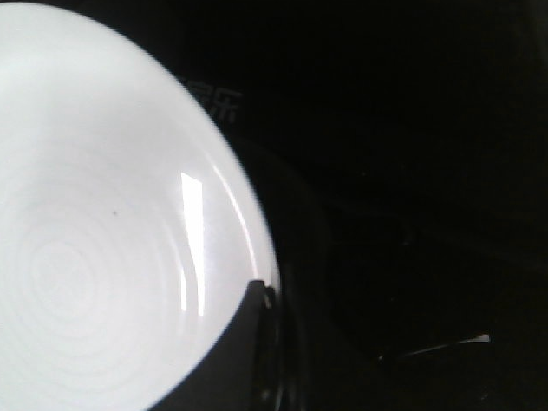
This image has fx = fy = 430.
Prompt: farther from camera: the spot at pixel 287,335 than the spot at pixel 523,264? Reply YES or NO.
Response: NO

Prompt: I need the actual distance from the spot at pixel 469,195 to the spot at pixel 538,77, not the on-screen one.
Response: ~2.1 inches

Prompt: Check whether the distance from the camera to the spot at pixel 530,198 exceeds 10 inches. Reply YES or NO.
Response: NO

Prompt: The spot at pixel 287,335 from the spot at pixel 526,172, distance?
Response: ~5.1 inches

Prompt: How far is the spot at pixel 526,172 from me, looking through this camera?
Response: ~6.7 inches

